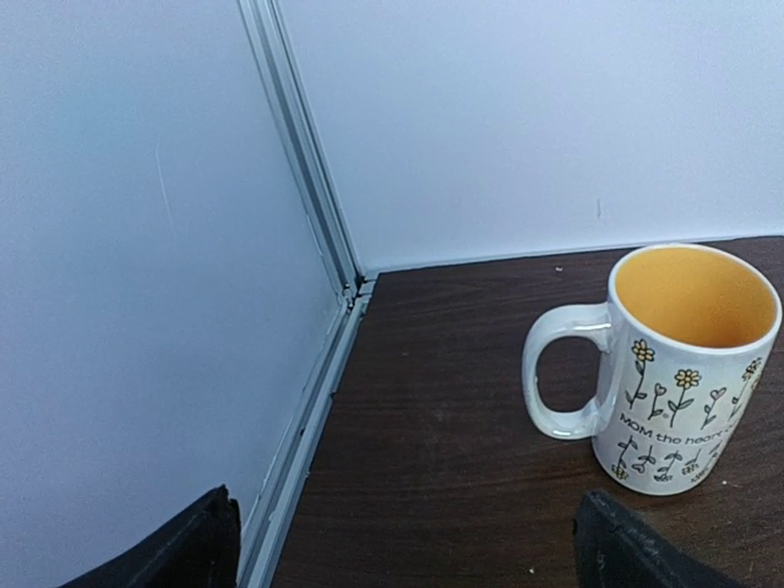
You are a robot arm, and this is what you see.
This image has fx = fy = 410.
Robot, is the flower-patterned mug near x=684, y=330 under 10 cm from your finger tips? No
